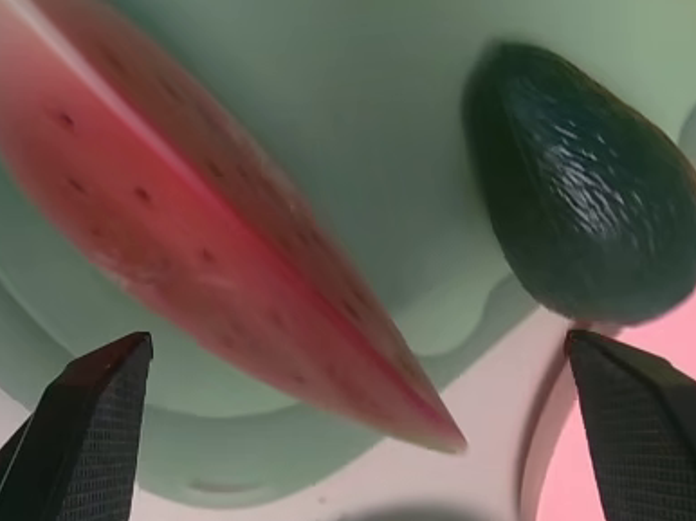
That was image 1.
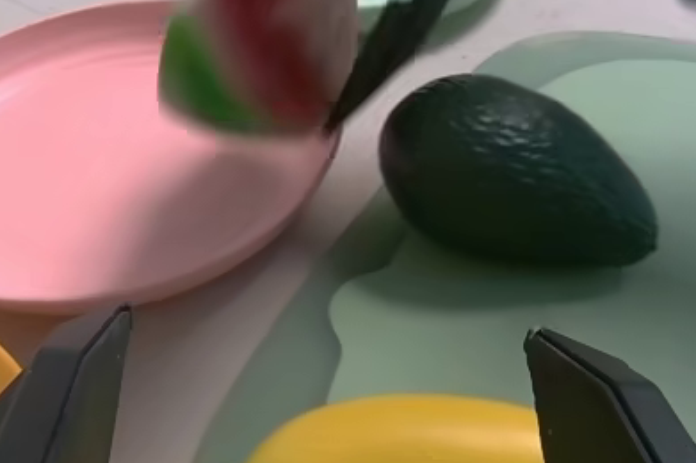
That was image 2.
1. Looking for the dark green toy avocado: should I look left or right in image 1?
right
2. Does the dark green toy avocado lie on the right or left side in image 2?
right
